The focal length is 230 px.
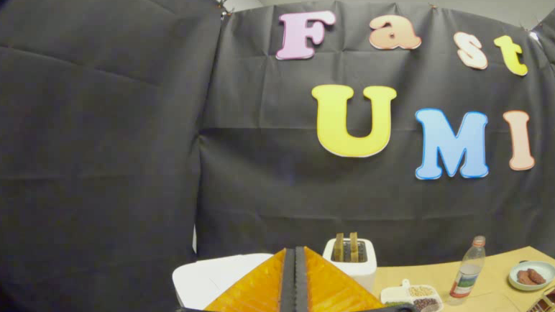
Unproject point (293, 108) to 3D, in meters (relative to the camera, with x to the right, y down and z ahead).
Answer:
(0.068, -0.234, 0.967)

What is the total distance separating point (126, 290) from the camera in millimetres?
632

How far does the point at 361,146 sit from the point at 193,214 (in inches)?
34.13

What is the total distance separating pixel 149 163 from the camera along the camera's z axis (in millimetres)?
849

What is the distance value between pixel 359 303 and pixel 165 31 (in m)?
1.197

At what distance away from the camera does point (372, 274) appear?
1.422ft

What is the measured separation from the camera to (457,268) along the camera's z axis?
527 mm

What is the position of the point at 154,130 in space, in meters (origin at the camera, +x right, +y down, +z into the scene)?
(-0.525, -0.118, 0.870)

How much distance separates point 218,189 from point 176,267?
0.503m

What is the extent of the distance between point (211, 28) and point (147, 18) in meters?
0.477

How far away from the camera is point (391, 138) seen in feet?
2.675

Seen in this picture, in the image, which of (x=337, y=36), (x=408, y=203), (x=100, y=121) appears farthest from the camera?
(x=337, y=36)

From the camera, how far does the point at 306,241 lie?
2.886ft

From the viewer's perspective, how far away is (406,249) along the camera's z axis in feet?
2.424

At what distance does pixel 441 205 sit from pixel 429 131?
0.337 meters

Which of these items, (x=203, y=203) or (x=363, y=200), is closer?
(x=363, y=200)

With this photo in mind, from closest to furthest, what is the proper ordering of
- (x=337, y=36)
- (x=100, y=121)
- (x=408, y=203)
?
1. (x=100, y=121)
2. (x=408, y=203)
3. (x=337, y=36)

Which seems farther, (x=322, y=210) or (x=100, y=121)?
(x=322, y=210)

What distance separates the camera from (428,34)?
78.5 cm

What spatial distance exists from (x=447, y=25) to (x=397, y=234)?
1.188 m

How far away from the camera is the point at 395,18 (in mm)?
851

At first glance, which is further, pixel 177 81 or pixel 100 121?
pixel 177 81

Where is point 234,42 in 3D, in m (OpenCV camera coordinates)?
(-0.259, -0.731, 1.152)
